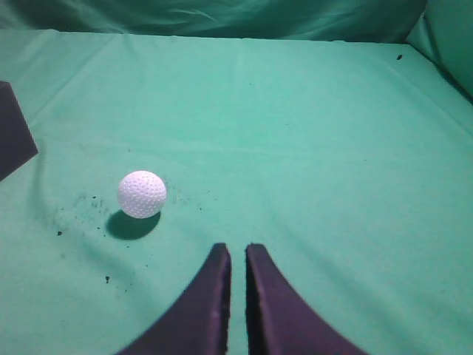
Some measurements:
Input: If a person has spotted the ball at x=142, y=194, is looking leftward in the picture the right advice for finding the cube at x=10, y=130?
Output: yes
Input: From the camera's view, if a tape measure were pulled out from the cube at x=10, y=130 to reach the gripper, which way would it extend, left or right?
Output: right
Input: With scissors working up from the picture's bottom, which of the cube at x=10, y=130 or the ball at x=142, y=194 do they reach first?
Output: the ball
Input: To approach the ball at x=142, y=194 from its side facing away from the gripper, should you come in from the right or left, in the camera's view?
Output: left
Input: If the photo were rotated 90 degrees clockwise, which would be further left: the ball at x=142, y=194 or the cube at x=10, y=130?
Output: the ball
